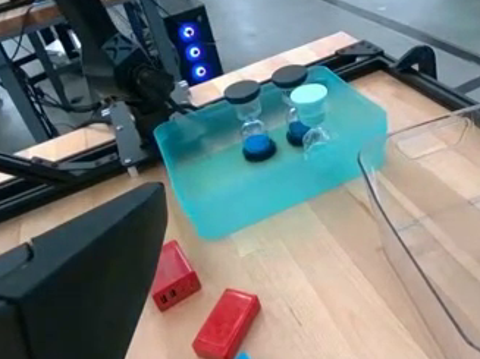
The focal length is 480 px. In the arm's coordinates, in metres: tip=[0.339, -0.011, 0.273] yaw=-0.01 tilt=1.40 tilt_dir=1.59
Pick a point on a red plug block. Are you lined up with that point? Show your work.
Red plug block: at (176, 283)
Where the gripper would land if lowered straight down: below the image
Error right in the image ≈ -0.178 m
Error up in the image ≈ 0.228 m
Image right, in the arm's axes = (cos(yaw), sin(yaw)) = (cos(-0.01), sin(-0.01)) = (1.000, -0.010)
Image up, in the arm's axes = (-sin(yaw), cos(yaw)) = (0.010, 1.000)
Move = error right * image right + error up * image up = -0.178 * (1.000, -0.010) + 0.228 * (0.010, 1.000) = (-0.176, 0.230) m
New position = tip + move = (0.339, -0.011) + (-0.176, 0.230) = (0.163, 0.219) m
Length of the move = sqrt((-0.176)^2 + 0.230^2) = 0.290 m
Lined up (within 0.02 m)? 0.290 >= 0.02, so no
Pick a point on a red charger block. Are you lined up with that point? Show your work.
Red charger block: at (225, 328)
Where the gripper would land if lowered straight down: below the image
Error right in the image ≈ -0.127 m
Error up in the image ≈ 0.177 m
Image right, in the arm's axes = (cos(yaw), sin(yaw)) = (cos(-0.01), sin(-0.01)) = (1.000, -0.010)
Image up, in the arm's axes = (-sin(yaw), cos(yaw)) = (0.010, 1.000)
Move = error right * image right + error up * image up = -0.127 * (1.000, -0.010) + 0.177 * (0.010, 1.000) = (-0.125, 0.178) m
New position = tip + move = (0.339, -0.011) + (-0.125, 0.178) = (0.214, 0.167) m
Length of the move = sqrt((-0.125)^2 + 0.178^2) = 0.218 m
Lined up (within 0.02 m)? 0.218 >= 0.02, so no
